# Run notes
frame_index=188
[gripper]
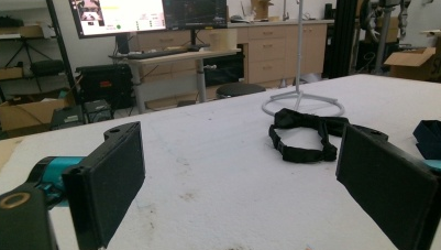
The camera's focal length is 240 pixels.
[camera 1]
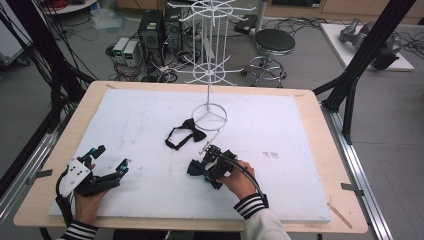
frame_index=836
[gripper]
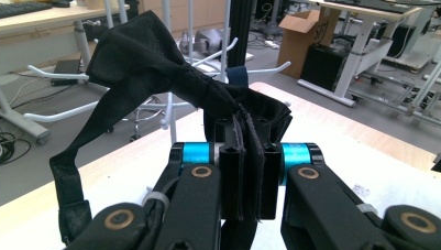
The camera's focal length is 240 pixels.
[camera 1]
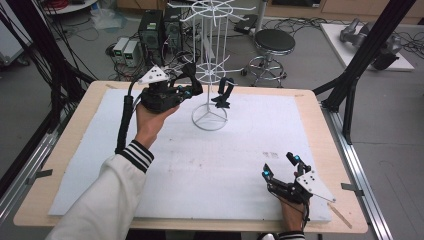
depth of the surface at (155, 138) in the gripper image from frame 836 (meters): 0.5
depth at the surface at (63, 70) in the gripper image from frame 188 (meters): 2.5
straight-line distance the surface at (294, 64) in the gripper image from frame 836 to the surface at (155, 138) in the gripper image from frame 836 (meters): 2.0
